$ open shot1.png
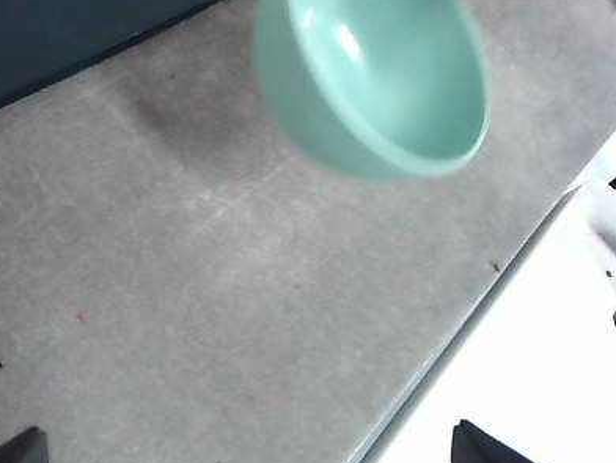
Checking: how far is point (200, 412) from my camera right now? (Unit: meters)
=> Its depth is about 0.343 m.
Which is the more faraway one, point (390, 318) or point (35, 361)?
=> The more distant is point (390, 318).
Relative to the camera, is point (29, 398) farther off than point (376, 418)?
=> no
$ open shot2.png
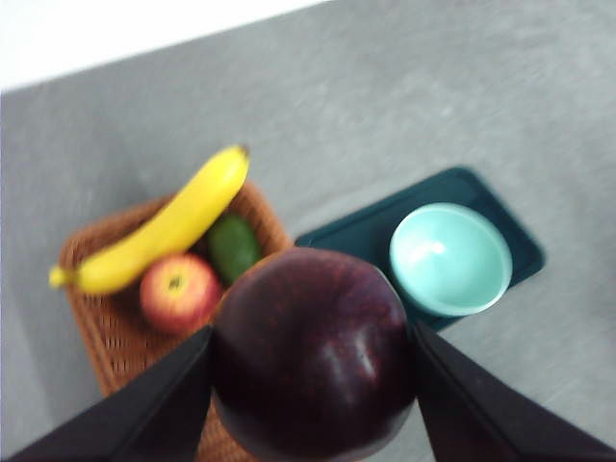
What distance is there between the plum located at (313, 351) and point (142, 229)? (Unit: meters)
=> Straight line: 0.346 m.
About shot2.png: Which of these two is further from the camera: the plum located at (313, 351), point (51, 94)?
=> My answer is point (51, 94).
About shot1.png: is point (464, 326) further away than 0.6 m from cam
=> no
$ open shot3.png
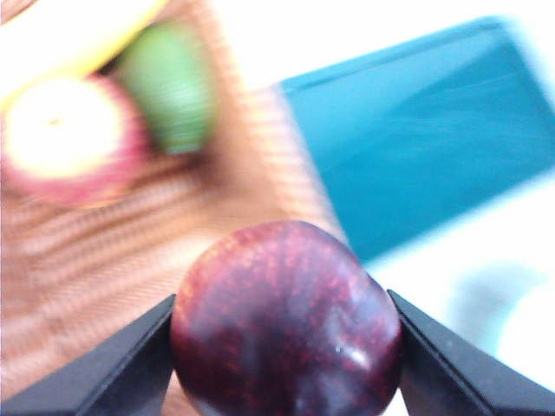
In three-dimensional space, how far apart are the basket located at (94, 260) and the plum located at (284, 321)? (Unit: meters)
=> Around 0.207 m, point to point.
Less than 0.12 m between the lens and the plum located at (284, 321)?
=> yes
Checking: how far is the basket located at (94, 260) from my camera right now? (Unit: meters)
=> It's about 0.255 m away.
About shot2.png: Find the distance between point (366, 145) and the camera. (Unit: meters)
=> 0.572 m, roughly.
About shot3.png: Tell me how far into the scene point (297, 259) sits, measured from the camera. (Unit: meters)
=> Looks like 0.093 m.
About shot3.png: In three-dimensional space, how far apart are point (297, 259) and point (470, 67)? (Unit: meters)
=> Close to 0.343 m.
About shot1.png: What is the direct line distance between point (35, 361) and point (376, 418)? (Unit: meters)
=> The distance is about 0.184 m.
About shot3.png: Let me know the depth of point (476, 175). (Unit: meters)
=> Somewhere near 0.334 m.
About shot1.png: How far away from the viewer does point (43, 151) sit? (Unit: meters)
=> Point (43, 151) sits about 0.361 m away.
